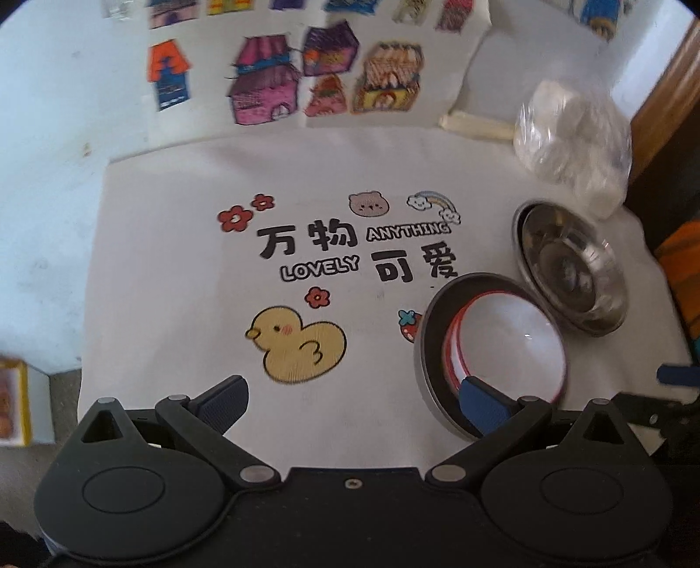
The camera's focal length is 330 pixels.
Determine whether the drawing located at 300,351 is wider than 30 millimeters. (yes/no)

yes

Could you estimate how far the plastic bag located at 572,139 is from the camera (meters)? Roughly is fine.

The depth is 0.33 meters.

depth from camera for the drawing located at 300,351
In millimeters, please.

Looks like 234 millimeters.

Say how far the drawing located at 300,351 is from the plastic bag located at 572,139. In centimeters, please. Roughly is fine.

roughly 43 centimeters

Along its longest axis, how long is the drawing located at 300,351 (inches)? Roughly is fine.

Roughly 3 inches at its longest.

